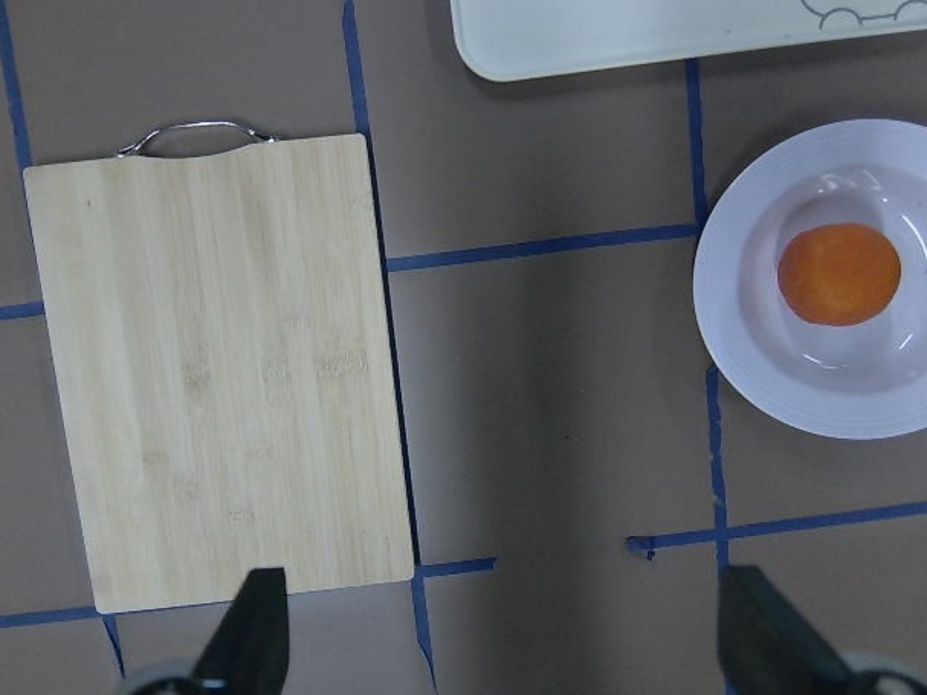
**Question:** The orange: left or right of the hand?
1) right 2) left
**Answer:** 1

**Question:** Checking: how far is the orange from my camera right now?
1) 879 millimeters 2) 470 millimeters
**Answer:** 2

**Question:** Seen from my wrist camera, is the orange above or below my line, and how far?
1) up 64 millimeters 2) down 64 millimeters
**Answer:** 1

